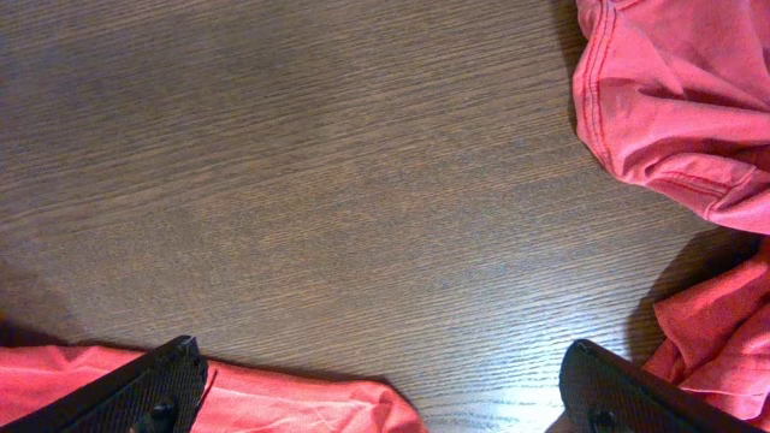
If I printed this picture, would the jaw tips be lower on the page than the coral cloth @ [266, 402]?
No.
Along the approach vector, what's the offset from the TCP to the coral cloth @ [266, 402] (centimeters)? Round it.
About 9 centimeters.
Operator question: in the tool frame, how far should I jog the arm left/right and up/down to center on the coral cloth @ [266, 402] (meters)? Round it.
0.07 meters to the left, then 0.12 meters down.
